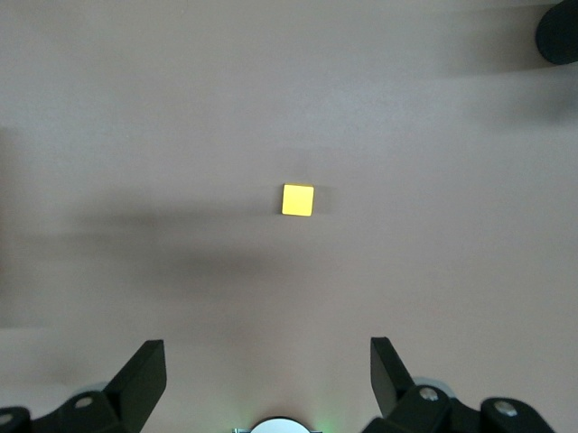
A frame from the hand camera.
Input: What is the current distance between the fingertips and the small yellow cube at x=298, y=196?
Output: About 42.7 cm.
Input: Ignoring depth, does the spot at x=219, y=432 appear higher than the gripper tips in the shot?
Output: No.
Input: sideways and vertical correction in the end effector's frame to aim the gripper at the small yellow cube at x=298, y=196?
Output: Right: 2.7 cm, up: 4.7 cm.
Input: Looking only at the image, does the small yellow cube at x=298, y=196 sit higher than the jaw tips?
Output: Yes.
